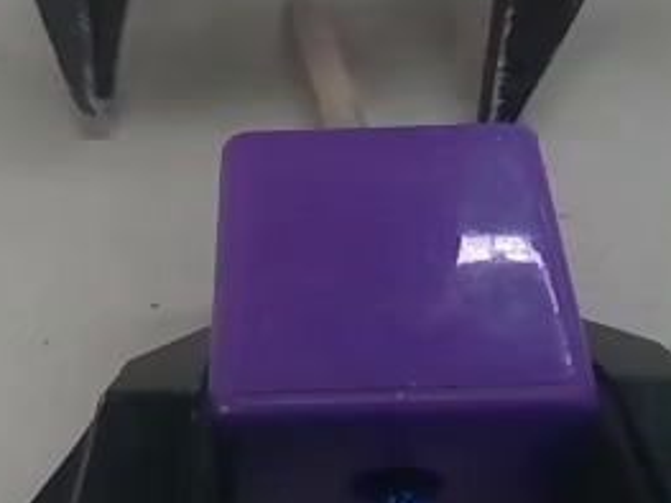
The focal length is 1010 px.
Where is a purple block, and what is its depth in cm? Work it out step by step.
Pixel: (399, 328)
Edge pixels: (213, 348), (583, 336)
Size in the image = √((583 − 213)² + (348 − 336)²) = 370 px
Real size ≈ 2.9 cm
Distance from the camera = focal length × real size ÷ size in the image = 1010 × 2.9 ÷ 370 = 7.9 cm
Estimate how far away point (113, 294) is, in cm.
11.3
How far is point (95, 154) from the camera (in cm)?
12.7
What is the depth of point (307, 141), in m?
0.09
